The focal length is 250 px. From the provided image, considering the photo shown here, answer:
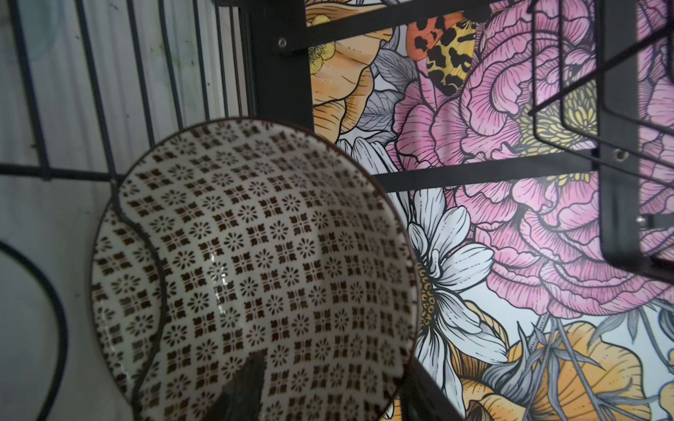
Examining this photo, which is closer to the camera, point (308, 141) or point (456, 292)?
point (308, 141)

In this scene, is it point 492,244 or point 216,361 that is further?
point 492,244

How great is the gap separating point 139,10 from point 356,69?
0.215m

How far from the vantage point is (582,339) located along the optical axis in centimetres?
26.7

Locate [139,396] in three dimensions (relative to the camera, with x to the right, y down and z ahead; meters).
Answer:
(-0.076, 0.066, 0.091)

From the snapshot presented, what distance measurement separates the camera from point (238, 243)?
12.1cm

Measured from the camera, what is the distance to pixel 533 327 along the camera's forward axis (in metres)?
0.274

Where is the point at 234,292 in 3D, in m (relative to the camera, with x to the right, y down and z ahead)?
(-0.050, 0.038, 0.121)

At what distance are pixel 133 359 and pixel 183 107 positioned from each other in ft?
0.394

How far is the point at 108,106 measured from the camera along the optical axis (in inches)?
4.20

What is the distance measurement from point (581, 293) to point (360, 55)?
1.105ft

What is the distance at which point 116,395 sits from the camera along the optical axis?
0.305 ft

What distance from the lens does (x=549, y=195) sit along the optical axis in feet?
0.872

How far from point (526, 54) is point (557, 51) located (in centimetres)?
2.7

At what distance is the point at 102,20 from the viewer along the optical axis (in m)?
0.109

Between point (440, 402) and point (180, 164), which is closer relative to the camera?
point (440, 402)

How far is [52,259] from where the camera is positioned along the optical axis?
82 mm

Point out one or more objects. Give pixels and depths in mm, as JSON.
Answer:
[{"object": "black-white bowl", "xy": [252, 257], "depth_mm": 123}]
